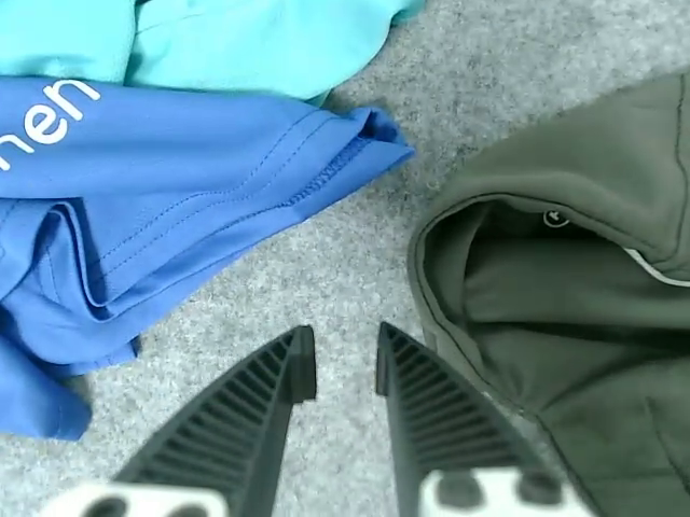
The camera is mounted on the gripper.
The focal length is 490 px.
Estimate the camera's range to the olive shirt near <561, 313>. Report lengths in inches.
6.6 inches

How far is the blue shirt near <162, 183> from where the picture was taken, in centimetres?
16.2 centimetres

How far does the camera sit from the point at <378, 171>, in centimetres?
17.7 centimetres

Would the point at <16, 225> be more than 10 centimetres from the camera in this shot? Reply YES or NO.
YES

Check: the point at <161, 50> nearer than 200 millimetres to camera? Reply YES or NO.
YES

